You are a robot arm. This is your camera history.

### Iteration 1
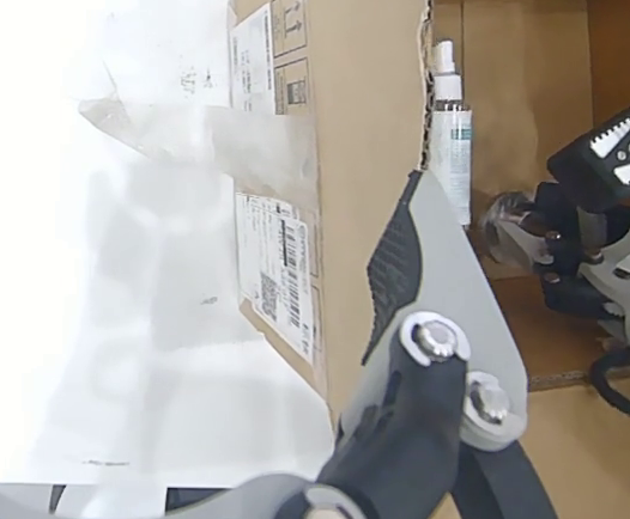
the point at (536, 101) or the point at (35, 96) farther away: the point at (536, 101)

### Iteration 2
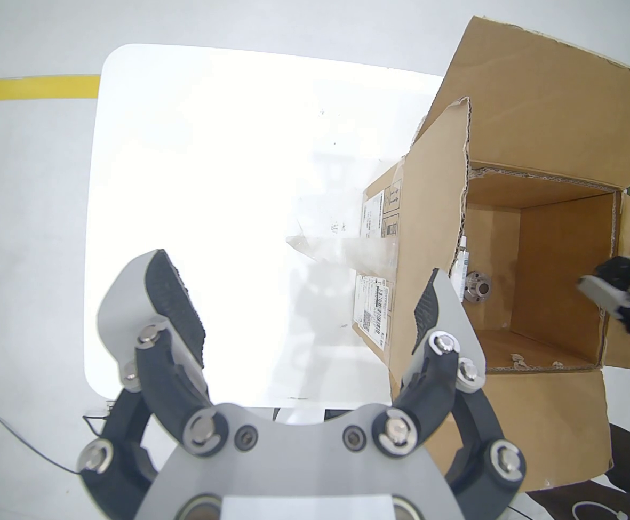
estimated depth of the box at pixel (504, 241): 45.1 cm
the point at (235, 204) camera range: 40.9 cm
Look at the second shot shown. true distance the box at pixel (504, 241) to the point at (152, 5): 149.2 cm
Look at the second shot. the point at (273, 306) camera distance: 42.3 cm
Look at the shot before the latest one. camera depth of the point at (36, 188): 37.8 cm
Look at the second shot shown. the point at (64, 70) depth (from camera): 89.1 cm
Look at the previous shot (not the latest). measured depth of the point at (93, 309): 41.4 cm
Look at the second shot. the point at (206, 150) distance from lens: 40.0 cm
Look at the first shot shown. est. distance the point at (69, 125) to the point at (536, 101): 36.7 cm
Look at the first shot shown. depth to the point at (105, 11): 37.1 cm
